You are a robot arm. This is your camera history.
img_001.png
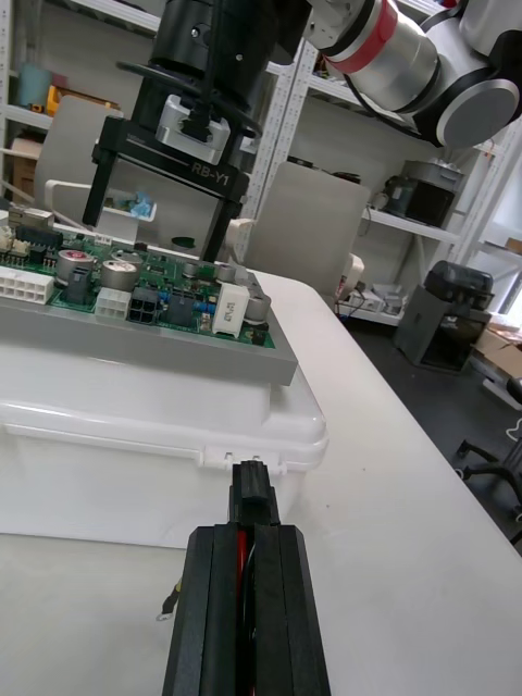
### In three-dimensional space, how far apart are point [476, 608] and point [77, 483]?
28 centimetres.

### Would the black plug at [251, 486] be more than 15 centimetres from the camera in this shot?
No.

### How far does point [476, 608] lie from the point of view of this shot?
29 centimetres.

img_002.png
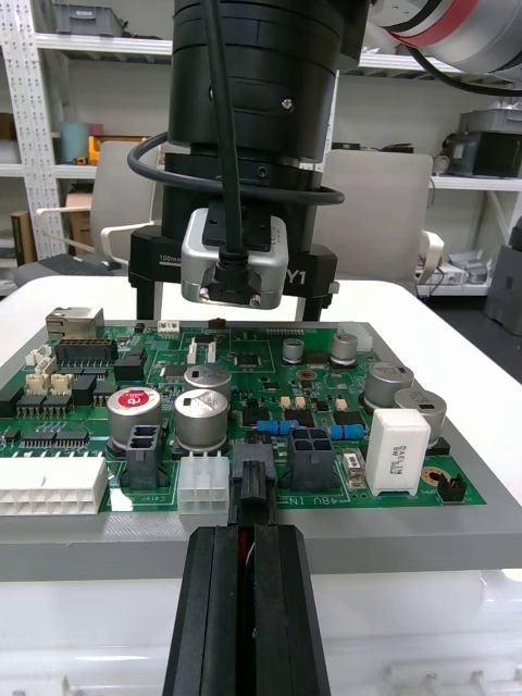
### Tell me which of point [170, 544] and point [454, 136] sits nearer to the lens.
Point [170, 544].

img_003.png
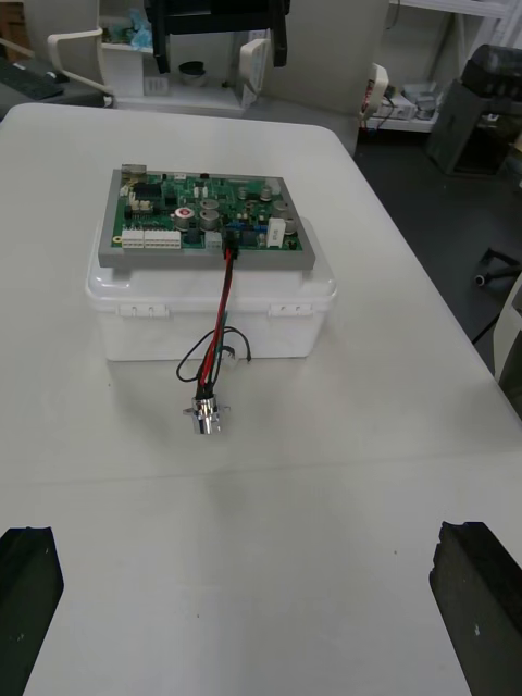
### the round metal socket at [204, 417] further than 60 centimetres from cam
No.

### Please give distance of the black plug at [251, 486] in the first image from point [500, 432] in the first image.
249 centimetres.

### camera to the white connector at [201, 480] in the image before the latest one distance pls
11 centimetres.

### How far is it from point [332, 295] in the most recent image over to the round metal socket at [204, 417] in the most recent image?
18 centimetres.

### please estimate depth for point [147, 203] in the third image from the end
250 centimetres.

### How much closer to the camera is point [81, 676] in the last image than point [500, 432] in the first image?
193 centimetres.

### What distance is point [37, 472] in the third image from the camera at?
37 centimetres.

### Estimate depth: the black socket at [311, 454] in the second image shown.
12 centimetres.

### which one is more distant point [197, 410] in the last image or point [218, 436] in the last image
Point [218, 436] in the last image.

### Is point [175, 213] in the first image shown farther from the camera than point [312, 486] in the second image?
Yes.

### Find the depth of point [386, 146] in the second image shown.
272 centimetres.

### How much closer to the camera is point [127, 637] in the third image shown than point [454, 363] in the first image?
256 centimetres.

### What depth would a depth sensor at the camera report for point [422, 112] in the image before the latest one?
266 centimetres.

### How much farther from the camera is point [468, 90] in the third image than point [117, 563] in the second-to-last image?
233 centimetres.

